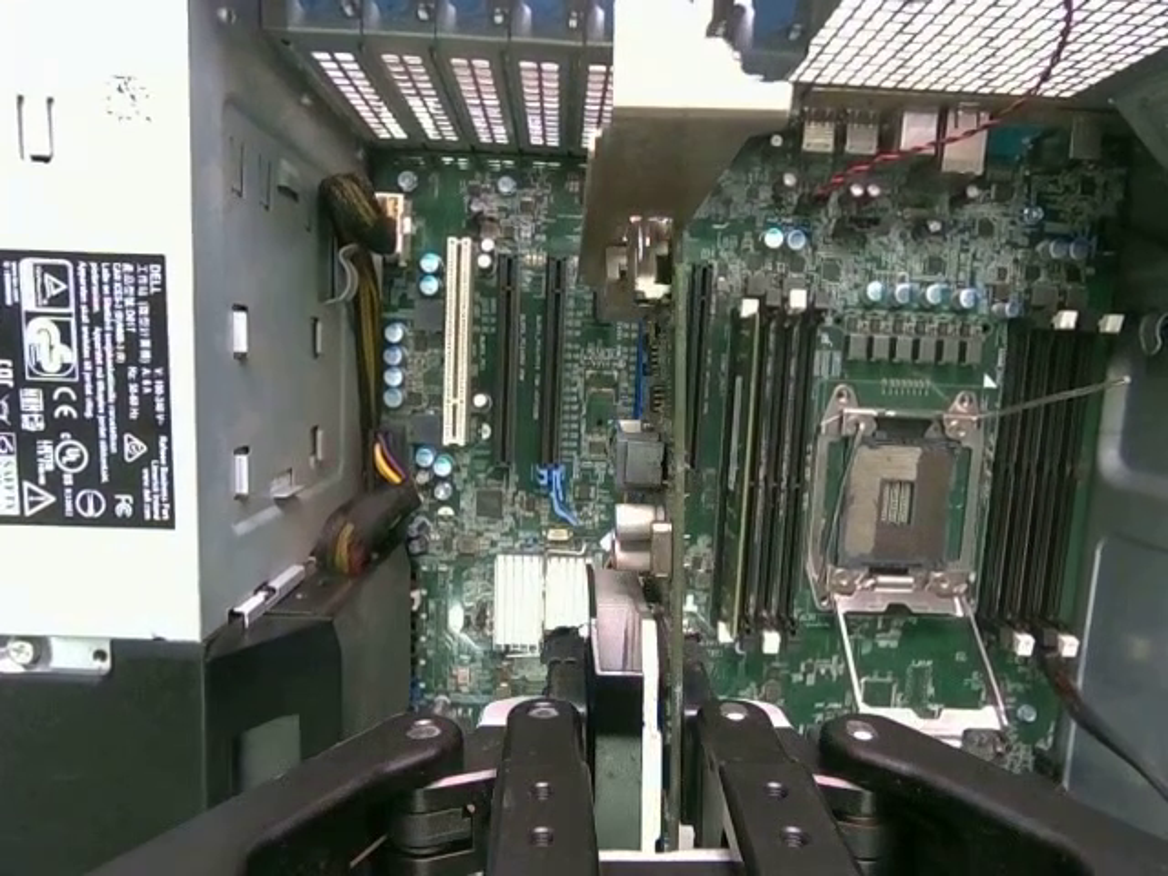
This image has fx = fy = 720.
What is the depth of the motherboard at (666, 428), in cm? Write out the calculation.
Actual size ≈ 31.8 cm
Opposite edges: (384, 413), (1091, 452)
Size in pixels = √((1091 - 384)² + (452 - 413)²) = 708 px
Distance = focal length × actual size / size in pixels = 720 × 31.8 / 708 = 32.3 cm
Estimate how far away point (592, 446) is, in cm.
31.7
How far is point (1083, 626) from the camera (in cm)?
32.8
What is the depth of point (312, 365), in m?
0.252
